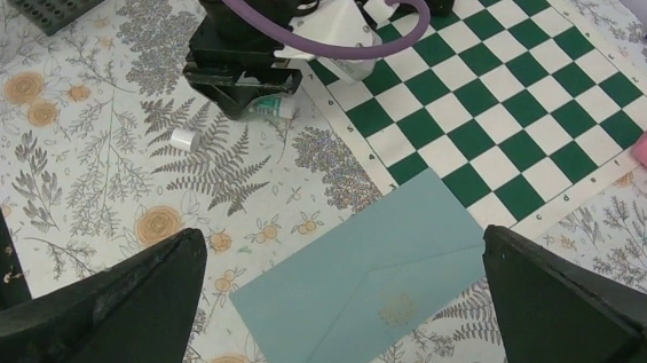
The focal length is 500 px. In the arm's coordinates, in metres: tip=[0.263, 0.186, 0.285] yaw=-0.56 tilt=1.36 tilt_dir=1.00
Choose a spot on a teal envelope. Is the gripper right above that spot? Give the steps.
Teal envelope: pixel (353, 292)
Spot straight below the gripper: (327, 361)
Error right in the image ≈ 0.020 m
Error up in the image ≈ 0.056 m
Image right, in the arm's axes = (cos(yaw), sin(yaw)) = (cos(-0.56), sin(-0.56)) = (0.847, -0.531)
Image up, in the arm's axes = (-sin(yaw), cos(yaw)) = (0.531, 0.847)
Move = error right × image right + error up × image up = 0.020 × (0.847, -0.531) + 0.056 × (0.531, 0.847) = (0.047, 0.037) m
Goal = tip + move = (0.263, 0.186) + (0.047, 0.037) = (0.310, 0.223) m
Distance to move = √(0.047² + 0.037²) = 0.060 m
Lined up (within 0.02 m)? 0.060 ≥ 0.02, so no
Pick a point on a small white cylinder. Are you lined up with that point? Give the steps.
Small white cylinder: pixel (184, 140)
Spot straight below the gripper: (327, 361)
Error right in the image ≈ -0.136 m
Error up in the image ≈ 0.190 m
Image right, in the arm's axes = (cos(yaw), sin(yaw)) = (cos(-0.56), sin(-0.56)) = (0.847, -0.531)
Image up, in the arm's axes = (-sin(yaw), cos(yaw)) = (0.531, 0.847)
Move = error right × image right + error up × image up = -0.136 × (0.847, -0.531) + 0.190 × (0.531, 0.847) = (-0.014, 0.233) m
Goal = tip + move = (0.263, 0.186) + (-0.014, 0.233) = (0.249, 0.419) m
Distance to move = √((-0.014)² + 0.233²) = 0.233 m
Lined up (within 0.02 m)? 0.233 ≥ 0.02, so no
